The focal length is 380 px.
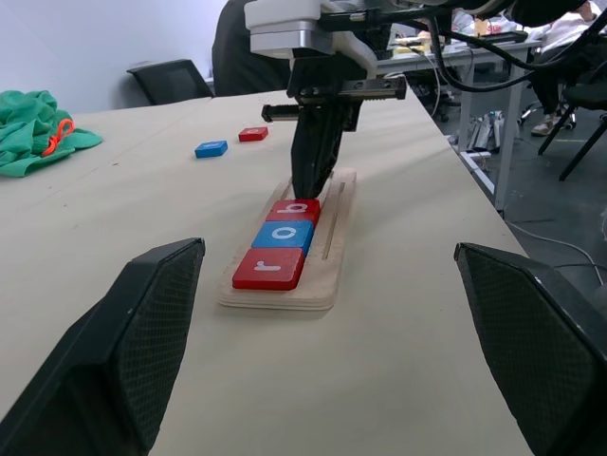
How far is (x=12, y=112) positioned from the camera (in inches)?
19.25

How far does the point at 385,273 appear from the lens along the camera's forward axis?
202 mm

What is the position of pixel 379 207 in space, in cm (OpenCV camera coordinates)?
(5.2, -1.5, 25.5)

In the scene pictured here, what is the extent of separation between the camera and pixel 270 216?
8.87 inches

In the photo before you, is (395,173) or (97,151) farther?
(97,151)

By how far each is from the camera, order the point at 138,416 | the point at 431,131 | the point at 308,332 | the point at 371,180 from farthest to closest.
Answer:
the point at 431,131, the point at 371,180, the point at 308,332, the point at 138,416

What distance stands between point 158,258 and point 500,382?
0.08 metres

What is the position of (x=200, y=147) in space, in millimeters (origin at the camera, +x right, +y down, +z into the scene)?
(-120, -96, 434)

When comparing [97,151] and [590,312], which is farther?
[97,151]

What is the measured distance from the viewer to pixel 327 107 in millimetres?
240

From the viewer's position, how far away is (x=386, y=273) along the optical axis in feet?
0.66

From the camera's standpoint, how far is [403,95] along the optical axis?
0.23 meters

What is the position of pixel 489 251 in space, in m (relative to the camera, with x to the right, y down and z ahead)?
(0.044, 0.005, 0.088)

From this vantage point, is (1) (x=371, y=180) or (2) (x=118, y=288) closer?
(2) (x=118, y=288)

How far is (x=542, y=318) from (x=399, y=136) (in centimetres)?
37.1

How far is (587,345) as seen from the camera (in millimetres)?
58

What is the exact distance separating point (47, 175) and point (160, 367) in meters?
0.49

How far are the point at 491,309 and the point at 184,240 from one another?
0.07 meters

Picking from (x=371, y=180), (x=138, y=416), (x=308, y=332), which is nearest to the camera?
(x=138, y=416)

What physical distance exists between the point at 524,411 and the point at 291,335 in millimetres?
107

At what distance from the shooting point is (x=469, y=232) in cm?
22.9

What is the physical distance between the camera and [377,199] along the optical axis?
0.26 metres

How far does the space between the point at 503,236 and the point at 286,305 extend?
139mm
